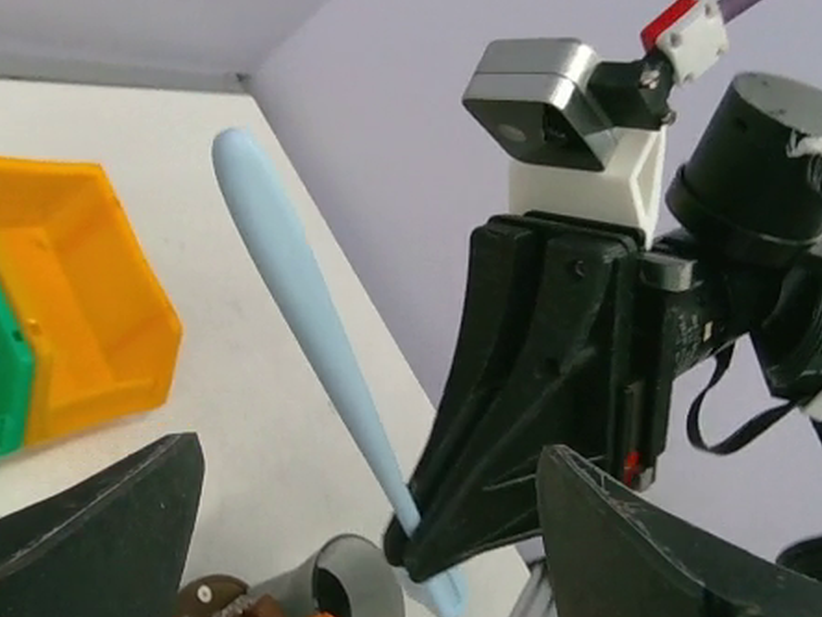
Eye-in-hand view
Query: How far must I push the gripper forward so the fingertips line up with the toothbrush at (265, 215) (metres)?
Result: About 0.054 m.
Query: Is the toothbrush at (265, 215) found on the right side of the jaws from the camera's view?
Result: nope
